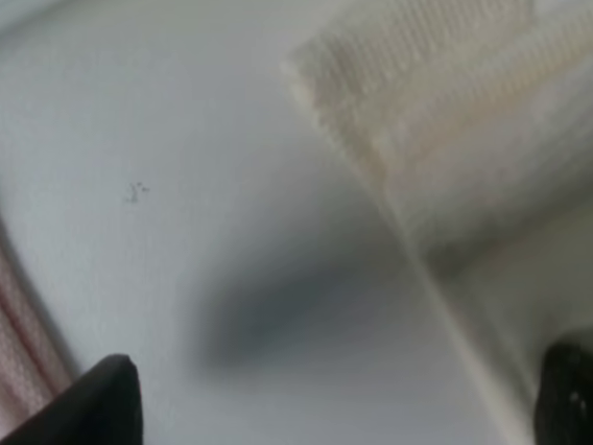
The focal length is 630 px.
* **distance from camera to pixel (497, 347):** 126 millimetres
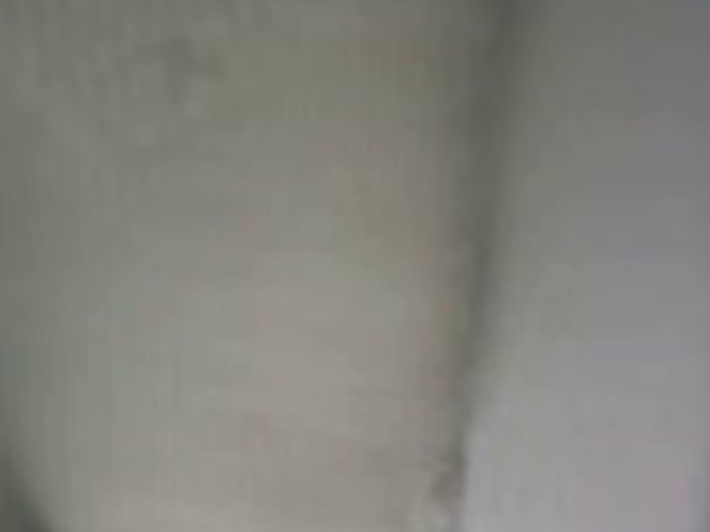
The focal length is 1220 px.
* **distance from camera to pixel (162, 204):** 105 millimetres
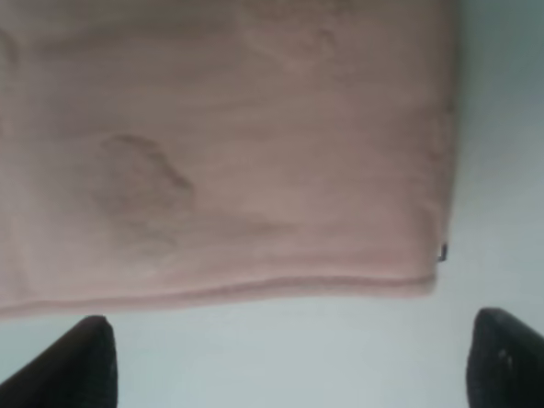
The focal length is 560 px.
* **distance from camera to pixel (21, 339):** 180 millimetres
